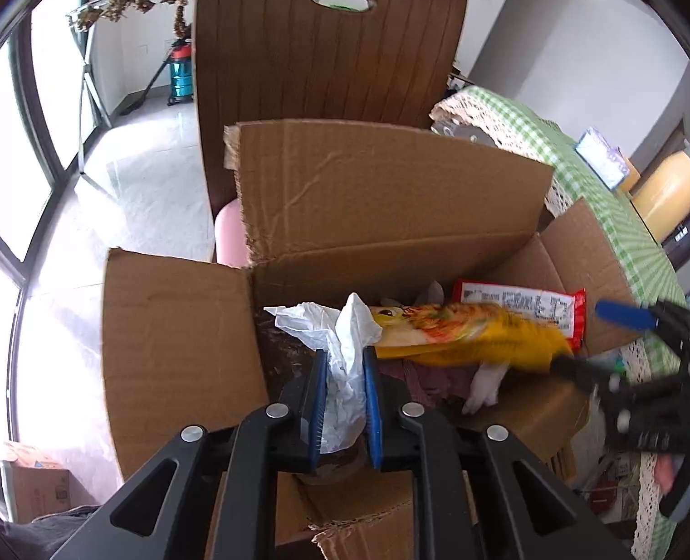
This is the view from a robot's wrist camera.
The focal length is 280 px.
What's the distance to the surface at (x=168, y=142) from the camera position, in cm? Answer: It's about 120.6 cm away.
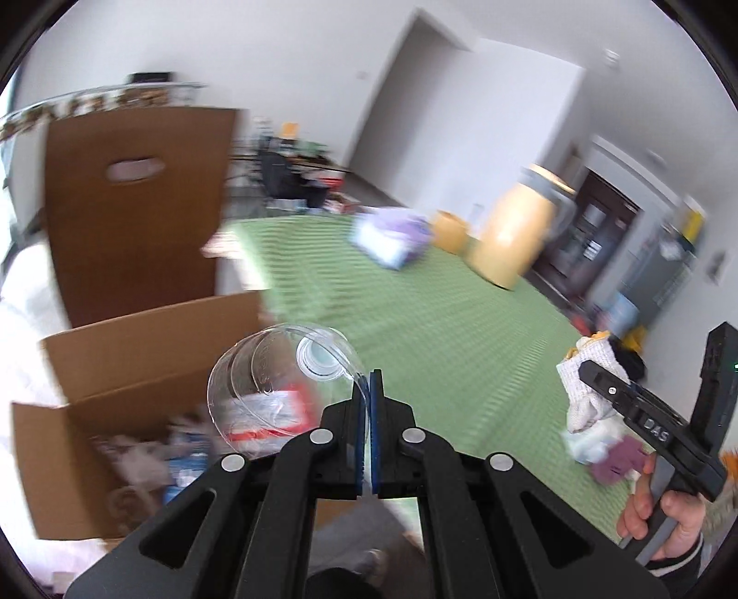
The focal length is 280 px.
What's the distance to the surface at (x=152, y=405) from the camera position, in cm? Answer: It's about 27.6 cm away.
